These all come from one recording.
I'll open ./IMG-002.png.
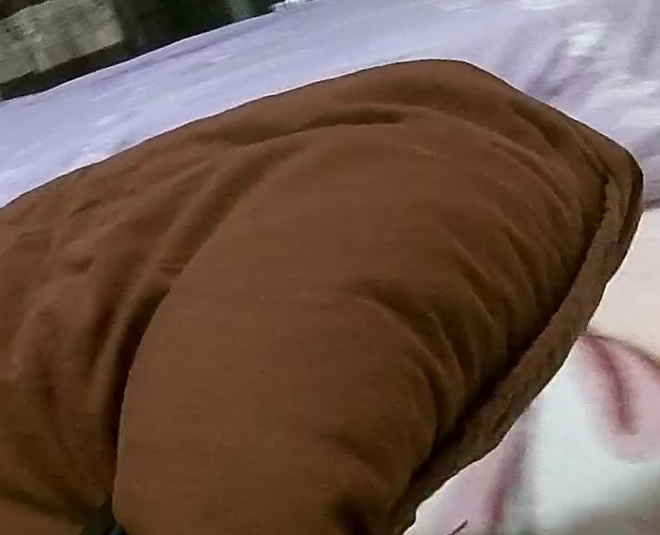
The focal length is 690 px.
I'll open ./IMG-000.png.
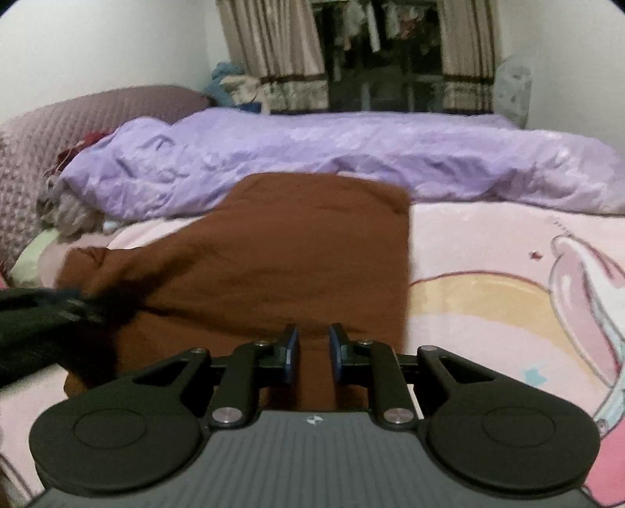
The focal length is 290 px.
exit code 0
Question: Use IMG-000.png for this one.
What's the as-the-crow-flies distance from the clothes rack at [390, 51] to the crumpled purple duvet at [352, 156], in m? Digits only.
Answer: 2.908

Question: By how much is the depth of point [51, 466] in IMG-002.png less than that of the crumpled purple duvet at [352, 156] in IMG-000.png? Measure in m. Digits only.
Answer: 0.472

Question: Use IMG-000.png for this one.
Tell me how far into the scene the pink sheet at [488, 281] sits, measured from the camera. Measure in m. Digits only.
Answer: 0.329

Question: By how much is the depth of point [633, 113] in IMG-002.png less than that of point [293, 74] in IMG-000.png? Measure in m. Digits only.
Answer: 1.507

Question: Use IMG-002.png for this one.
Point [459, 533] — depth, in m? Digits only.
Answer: 0.350

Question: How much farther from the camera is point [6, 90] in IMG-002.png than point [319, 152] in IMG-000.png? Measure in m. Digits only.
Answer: 1.589

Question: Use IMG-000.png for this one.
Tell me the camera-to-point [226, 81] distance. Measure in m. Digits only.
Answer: 2.175

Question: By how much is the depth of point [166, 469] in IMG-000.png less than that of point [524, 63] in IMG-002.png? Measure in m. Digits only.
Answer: 0.683

